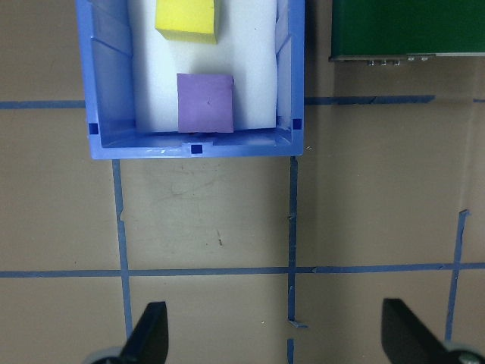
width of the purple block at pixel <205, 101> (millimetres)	60
